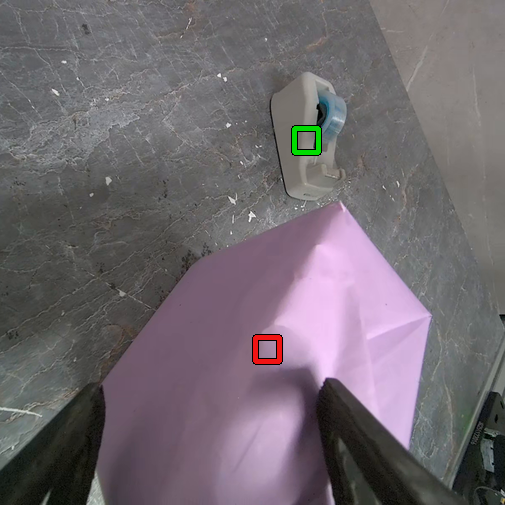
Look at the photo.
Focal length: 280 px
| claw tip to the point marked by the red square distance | 0.028 metres. |
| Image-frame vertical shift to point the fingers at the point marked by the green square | Up. |
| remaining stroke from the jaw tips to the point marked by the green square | 0.237 metres. |
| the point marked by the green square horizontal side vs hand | Right. |
